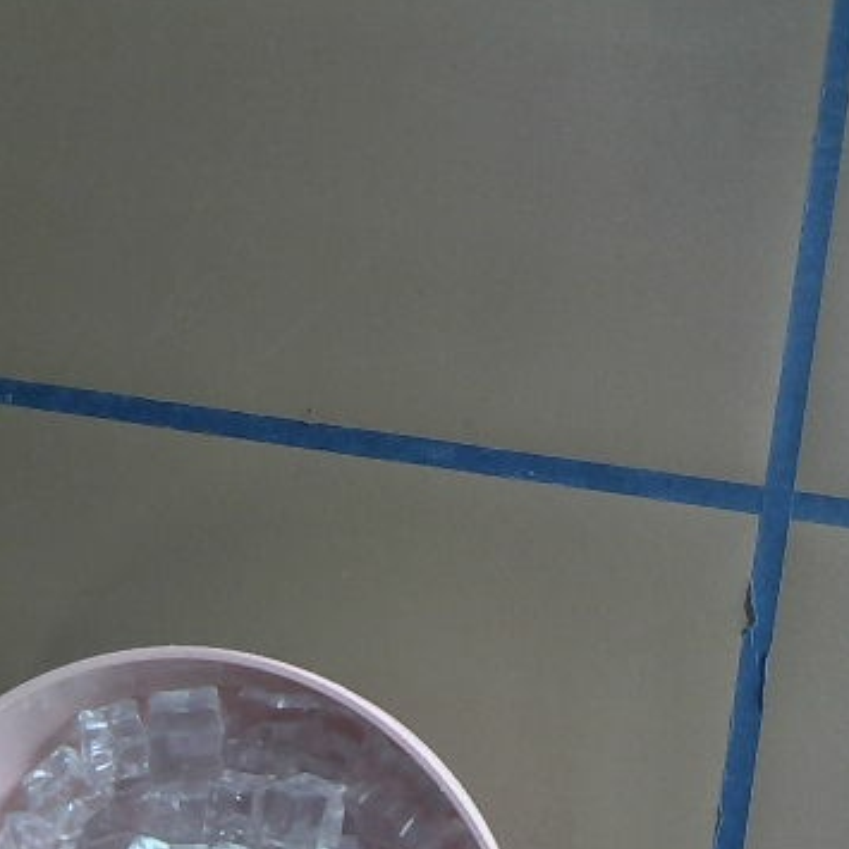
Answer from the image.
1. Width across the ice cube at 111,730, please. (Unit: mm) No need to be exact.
21 mm
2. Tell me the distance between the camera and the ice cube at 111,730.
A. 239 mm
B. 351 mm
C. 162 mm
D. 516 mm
B. 351 mm
